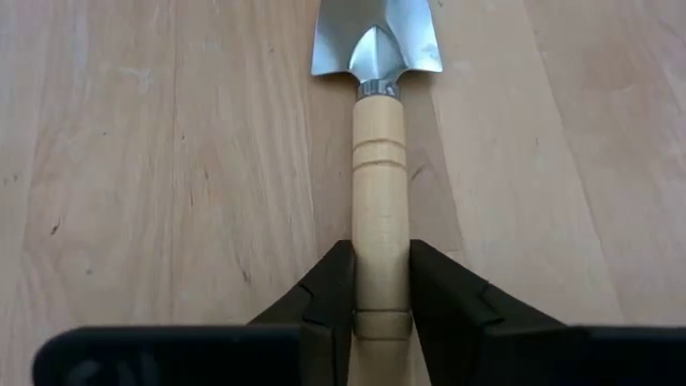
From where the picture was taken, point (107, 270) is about 106 mm away.
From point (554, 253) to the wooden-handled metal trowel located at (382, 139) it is 70 mm.
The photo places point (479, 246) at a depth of 115 mm.
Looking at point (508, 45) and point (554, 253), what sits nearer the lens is point (554, 253).
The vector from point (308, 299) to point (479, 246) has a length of 71 mm.
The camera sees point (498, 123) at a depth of 128 mm.
